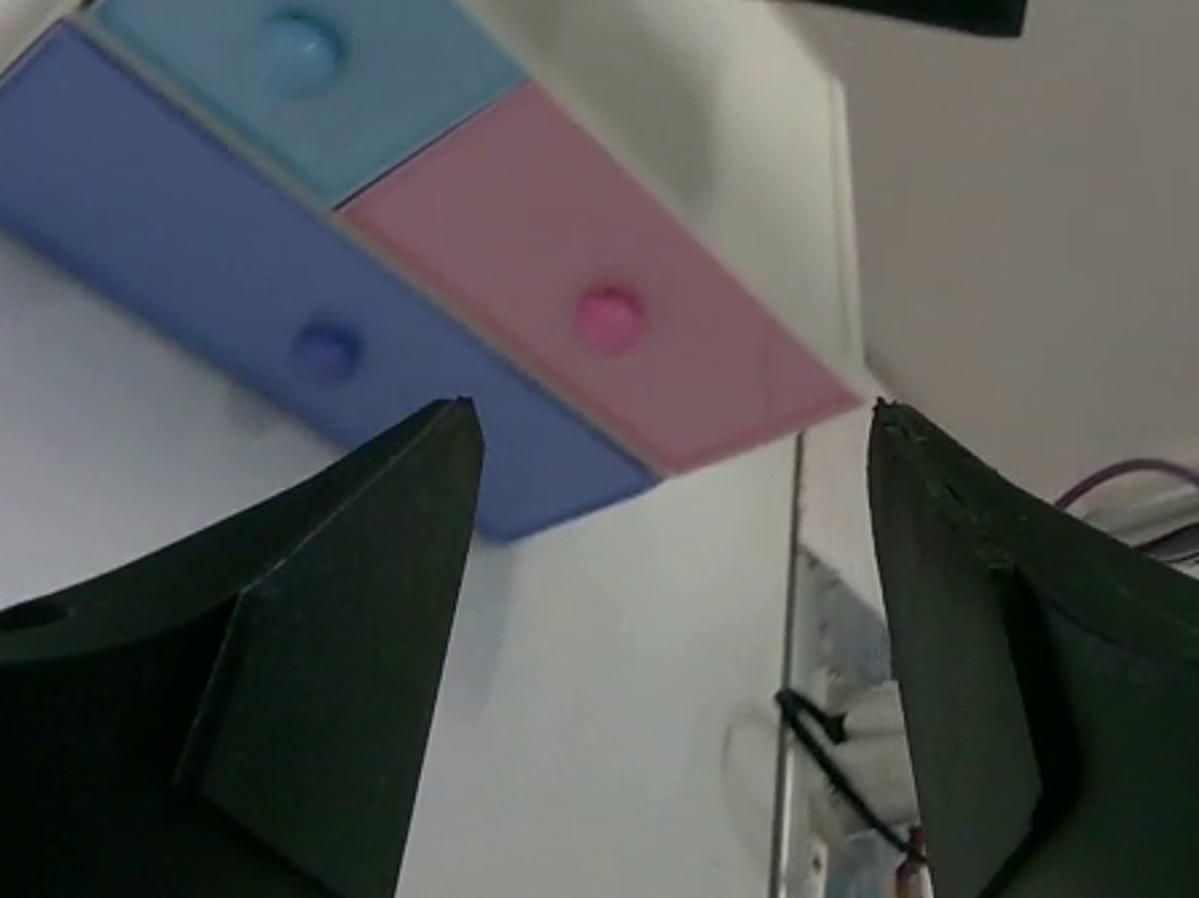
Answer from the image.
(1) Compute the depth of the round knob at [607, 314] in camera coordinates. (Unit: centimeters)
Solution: 30.5 centimeters
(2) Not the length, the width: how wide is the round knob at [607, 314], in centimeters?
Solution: 1.9 centimeters
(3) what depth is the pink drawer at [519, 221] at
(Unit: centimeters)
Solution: 28.3 centimeters
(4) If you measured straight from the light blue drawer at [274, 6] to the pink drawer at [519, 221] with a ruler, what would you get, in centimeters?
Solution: 8.0 centimeters
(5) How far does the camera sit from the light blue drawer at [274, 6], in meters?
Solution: 0.236 meters
